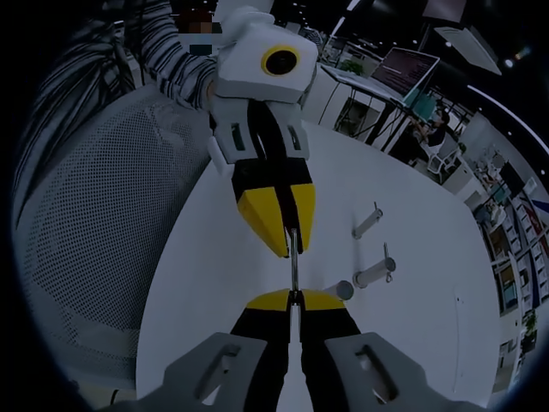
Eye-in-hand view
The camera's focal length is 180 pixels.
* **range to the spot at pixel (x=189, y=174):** 0.265 metres.
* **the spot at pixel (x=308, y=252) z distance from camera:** 0.236 metres.
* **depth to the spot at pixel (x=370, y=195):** 0.352 metres.
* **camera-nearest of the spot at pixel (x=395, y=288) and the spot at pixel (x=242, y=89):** The spot at pixel (x=242, y=89).
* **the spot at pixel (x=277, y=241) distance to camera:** 0.113 metres.
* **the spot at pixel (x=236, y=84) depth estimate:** 0.108 metres.
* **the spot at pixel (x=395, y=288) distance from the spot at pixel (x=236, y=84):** 0.329 metres.
